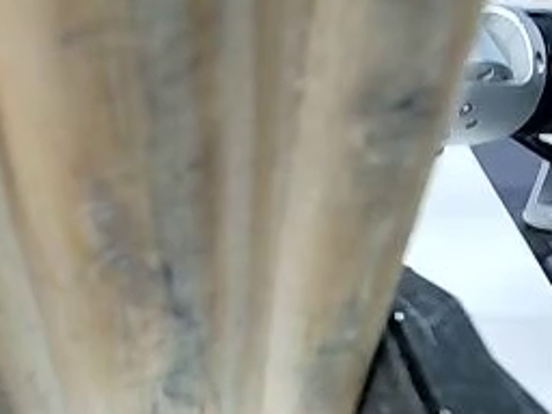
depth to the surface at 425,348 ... 67 millimetres
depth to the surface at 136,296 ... 59 millimetres
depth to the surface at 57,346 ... 62 millimetres
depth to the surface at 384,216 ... 59 millimetres
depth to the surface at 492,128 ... 330 millimetres
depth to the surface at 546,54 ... 329 millimetres
